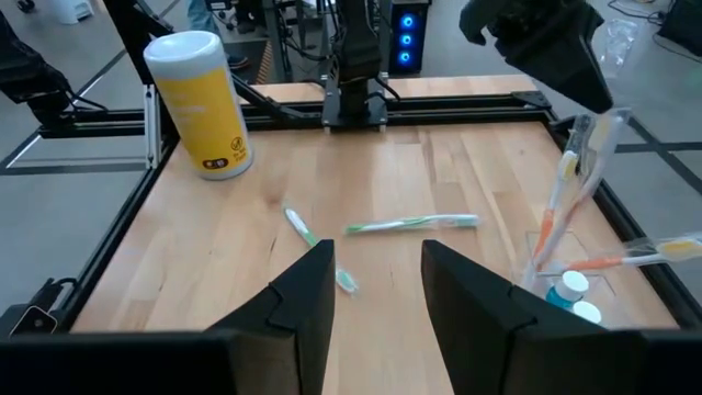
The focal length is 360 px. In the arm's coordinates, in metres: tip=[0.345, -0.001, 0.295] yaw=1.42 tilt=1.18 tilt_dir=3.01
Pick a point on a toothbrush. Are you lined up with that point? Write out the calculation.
Toothbrush: at (344, 280)
Where the gripper would land if it went straight down: below the picture
Offset right in the picture ≈ -0.034 m
Offset up in the picture ≈ 0.189 m
Picture right, in the arm's axes = (cos(yaw), sin(yaw)) = (cos(1.42), sin(1.42)) = (0.150, 0.989)
Picture up, in the arm's axes = (-sin(yaw), cos(yaw)) = (-0.989, 0.150)
Move = offset right × picture right + offset up × picture up = -0.034 × (0.150, 0.989) + 0.189 × (-0.989, 0.150) = (-0.192, -0.005) m
Goal = tip + move = (0.345, -0.001) + (-0.192, -0.005) = (0.153, -0.006) m
Distance to move = √((-0.192)² + (-0.005)²) = 0.192 m
Lined up (within 0.02 m)? 0.192 ≥ 0.02, so no
